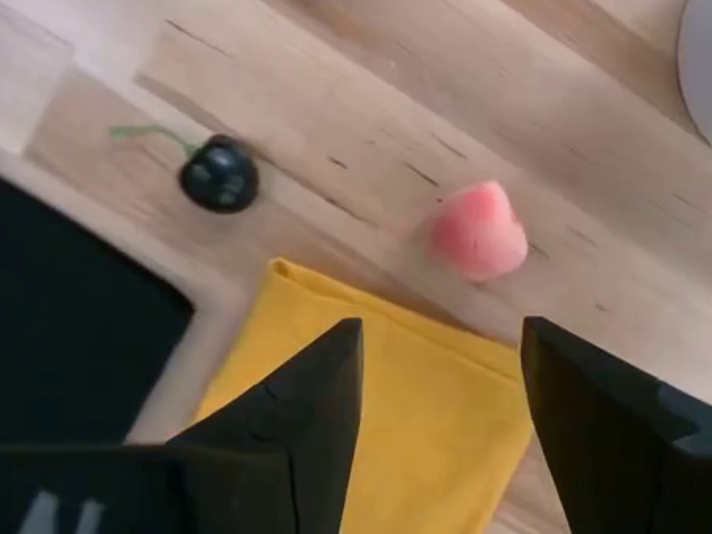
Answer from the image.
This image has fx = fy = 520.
Prompt: Quick check: width of the dark berry seen at (220, 174)? Answer in inches. Tell me briefly.
Response: 0.9 inches

Prompt: Please tell me the depth of the pink berry seen at (482, 229) as seen from the camera. Answer in inches. Tell me briefly.
Response: 6.4 inches, roughly.

Prompt: How far is the dark berry seen at (220, 174) from where the picture was taken? Answer in inches. Answer in a sentence.
Response: It's 6.5 inches away.

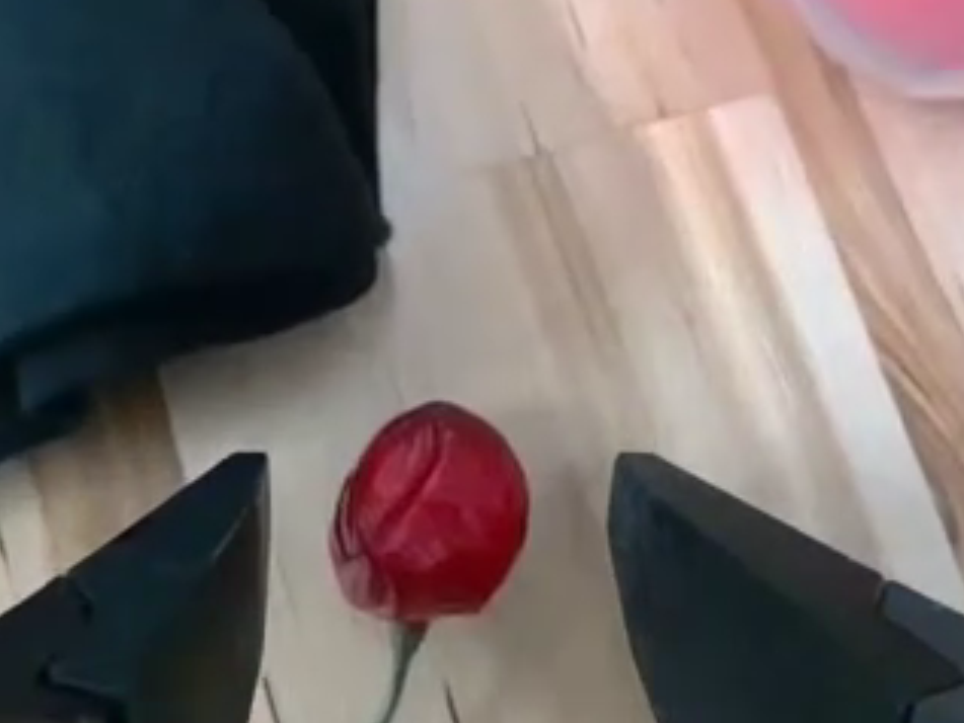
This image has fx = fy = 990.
Prompt: Quick check: width of the small red cherry? Answer in inches. Tell me briefly.
Response: 0.8 inches

Prompt: Please tell me the depth of the small red cherry as seen from the camera. Answer in inches. Tell me briefly.
Response: 4.2 inches, roughly.

